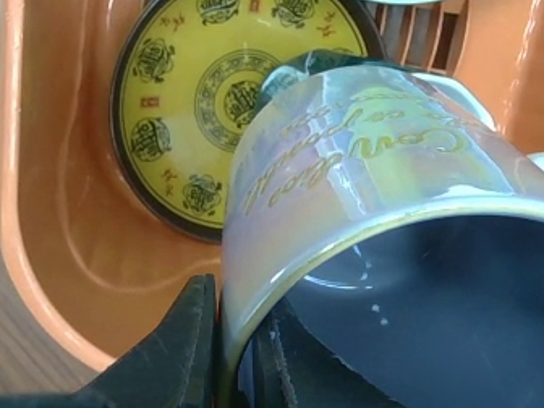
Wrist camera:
### What distance separates point x=410, y=99 from the camera?
A. 0.325 meters
B. 1.507 meters
C. 0.700 meters
D. 0.151 meters
D

### Check whether the distance from the camera to point x=326, y=144 is below 0.07 meters.
A. Yes
B. No
B

### What's the distance to point x=41, y=240 from the camera position?
A. 0.105 meters
B. 0.223 meters
B

### Check whether the distance from the camera to point x=347, y=31 exceeds 0.72 meters.
A. No
B. Yes
A

### please estimate depth for point x=525, y=34
A. 0.364 meters
B. 0.692 meters
A

